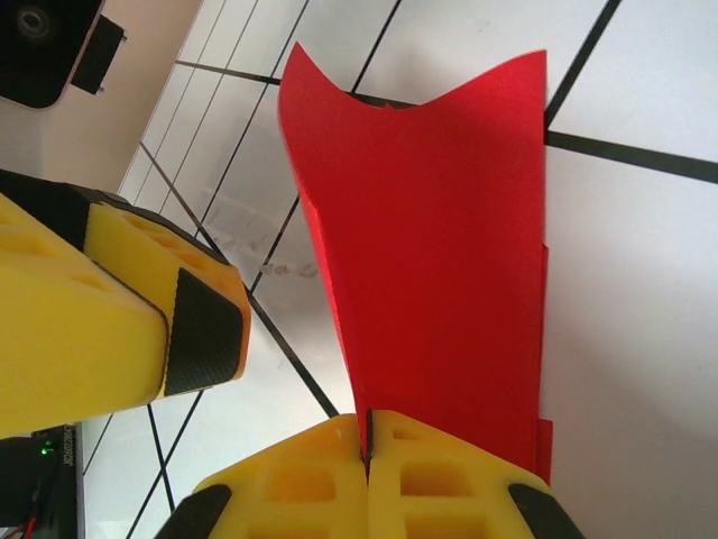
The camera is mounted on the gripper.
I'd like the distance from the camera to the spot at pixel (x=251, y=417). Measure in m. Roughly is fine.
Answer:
0.18 m.
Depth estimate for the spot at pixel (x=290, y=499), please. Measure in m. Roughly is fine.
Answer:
0.07 m.
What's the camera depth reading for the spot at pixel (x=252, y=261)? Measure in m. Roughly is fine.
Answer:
0.21 m.
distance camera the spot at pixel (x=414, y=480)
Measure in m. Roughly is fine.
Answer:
0.07 m.
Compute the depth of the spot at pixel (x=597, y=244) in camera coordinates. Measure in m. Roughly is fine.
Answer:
0.10 m.
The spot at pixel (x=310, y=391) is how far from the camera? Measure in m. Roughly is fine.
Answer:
0.15 m.
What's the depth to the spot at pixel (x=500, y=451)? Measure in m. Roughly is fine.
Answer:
0.10 m.
